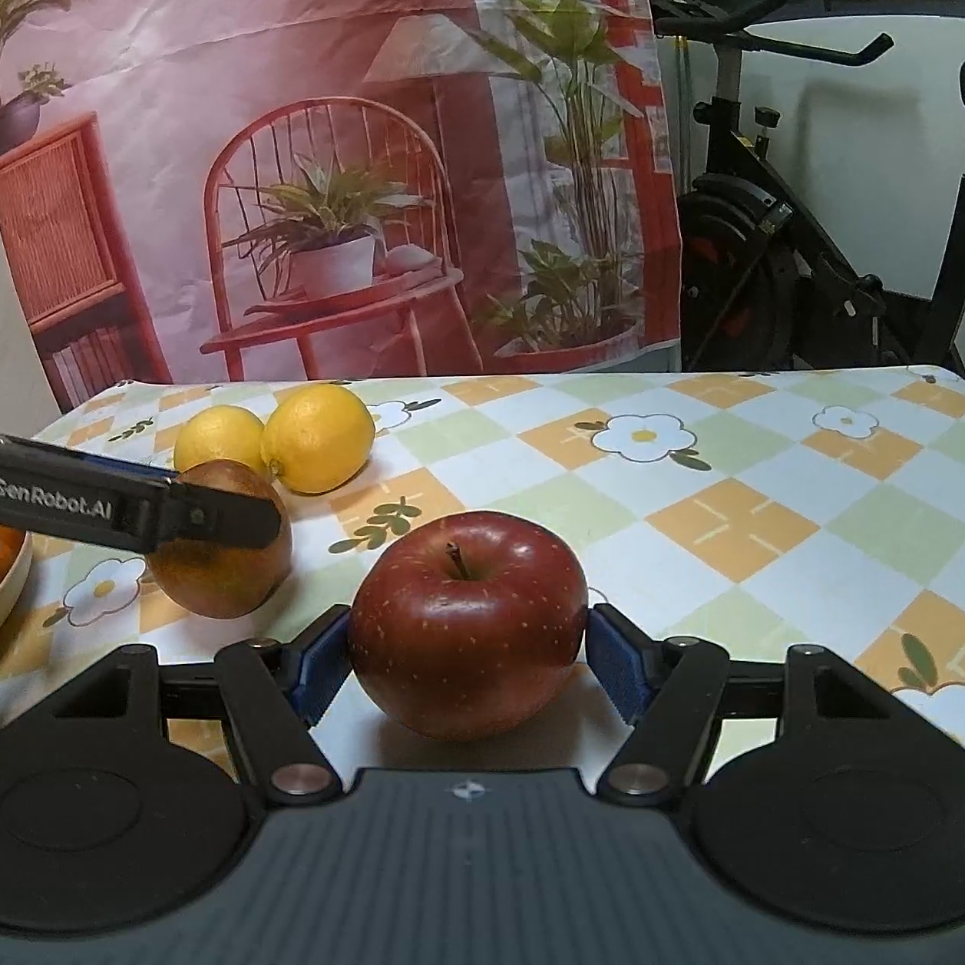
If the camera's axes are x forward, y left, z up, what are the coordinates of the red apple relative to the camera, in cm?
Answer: (11.3, 0.0, -3.0)
